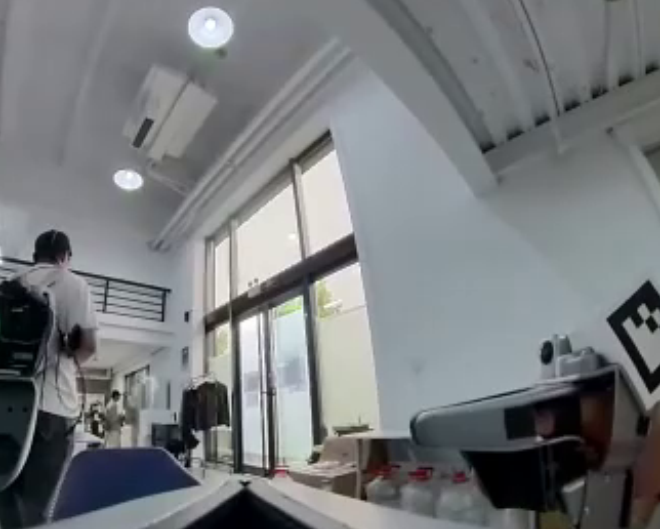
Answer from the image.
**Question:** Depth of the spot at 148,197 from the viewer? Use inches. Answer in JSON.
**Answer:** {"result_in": 227.5}

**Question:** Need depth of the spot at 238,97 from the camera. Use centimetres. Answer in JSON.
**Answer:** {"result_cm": 459.9}

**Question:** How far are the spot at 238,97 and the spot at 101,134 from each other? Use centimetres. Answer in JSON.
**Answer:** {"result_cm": 250.0}

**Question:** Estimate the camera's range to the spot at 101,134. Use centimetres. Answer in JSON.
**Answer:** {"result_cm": 446.0}

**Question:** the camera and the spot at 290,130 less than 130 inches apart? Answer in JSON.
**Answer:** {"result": false}

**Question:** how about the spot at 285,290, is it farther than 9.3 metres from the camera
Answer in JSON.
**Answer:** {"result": false}

